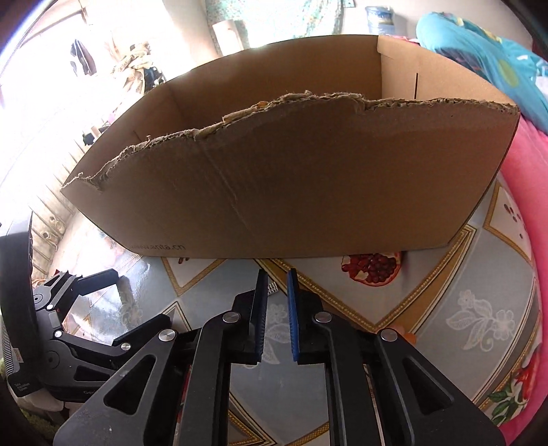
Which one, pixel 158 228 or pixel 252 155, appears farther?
pixel 158 228

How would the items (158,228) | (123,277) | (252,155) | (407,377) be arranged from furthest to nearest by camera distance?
(123,277) > (158,228) > (252,155) > (407,377)

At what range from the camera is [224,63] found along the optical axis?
18.6 centimetres

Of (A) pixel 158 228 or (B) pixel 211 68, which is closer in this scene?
(A) pixel 158 228

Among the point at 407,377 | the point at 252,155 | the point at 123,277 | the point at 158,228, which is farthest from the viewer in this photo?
the point at 123,277

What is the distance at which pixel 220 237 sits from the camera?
4.88 inches

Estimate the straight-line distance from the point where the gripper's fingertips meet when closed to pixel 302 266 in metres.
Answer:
0.02

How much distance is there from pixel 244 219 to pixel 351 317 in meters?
0.08

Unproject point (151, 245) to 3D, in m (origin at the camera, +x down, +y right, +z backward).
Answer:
(0.014, -0.102, -0.146)

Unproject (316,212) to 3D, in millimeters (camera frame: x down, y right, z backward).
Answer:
(-7, 17, -97)

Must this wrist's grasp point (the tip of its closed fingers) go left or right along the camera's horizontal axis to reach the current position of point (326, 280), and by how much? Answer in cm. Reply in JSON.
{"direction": "right", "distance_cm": 2.8}

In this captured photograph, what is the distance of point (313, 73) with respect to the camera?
0.19m

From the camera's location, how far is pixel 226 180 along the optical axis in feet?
0.27

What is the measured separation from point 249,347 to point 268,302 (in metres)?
0.06

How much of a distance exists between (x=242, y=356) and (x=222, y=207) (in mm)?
66

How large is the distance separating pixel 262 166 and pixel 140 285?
0.547 feet

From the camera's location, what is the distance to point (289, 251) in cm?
13.4

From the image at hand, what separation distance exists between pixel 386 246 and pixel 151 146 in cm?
13.2

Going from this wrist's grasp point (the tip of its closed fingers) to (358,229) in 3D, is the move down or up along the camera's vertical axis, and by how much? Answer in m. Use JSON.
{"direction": "up", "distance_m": 0.035}

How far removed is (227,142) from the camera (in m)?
0.07

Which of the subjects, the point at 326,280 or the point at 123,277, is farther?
the point at 123,277

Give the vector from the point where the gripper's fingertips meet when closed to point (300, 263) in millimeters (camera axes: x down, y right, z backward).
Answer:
(-13, 12, -10)

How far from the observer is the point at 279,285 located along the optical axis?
0.441ft

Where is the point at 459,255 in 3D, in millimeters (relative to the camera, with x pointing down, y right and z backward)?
(20, 128, -110)

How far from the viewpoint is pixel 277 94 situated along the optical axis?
217mm

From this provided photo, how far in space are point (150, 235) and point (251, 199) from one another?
0.09 metres

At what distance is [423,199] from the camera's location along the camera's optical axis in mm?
79
